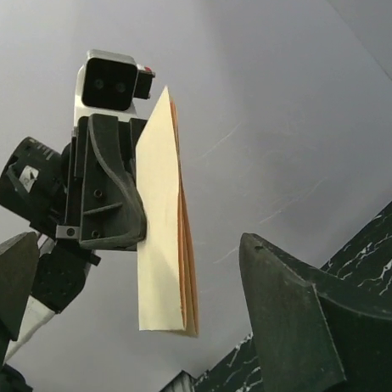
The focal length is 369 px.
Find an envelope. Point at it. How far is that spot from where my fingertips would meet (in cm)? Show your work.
Where the fingertips would meet: at (135, 240), depth ≈ 14.9 cm
Envelope: at (161, 219), depth ≈ 18.2 cm
Forward = object depth - fingertip depth = 18.2 - 14.9 = 3.3 cm
Right of the fingertips ≈ 1.1 cm
Down from the fingertips ≈ -0.6 cm
Straight-line distance = sqrt(forward^2 + right^2 + down^2) = sqrt(3.3^2 + 1.1^2 + (-0.6)^2) = 3.5 cm
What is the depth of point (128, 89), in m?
0.304
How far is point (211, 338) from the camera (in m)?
0.823
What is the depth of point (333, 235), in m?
0.773
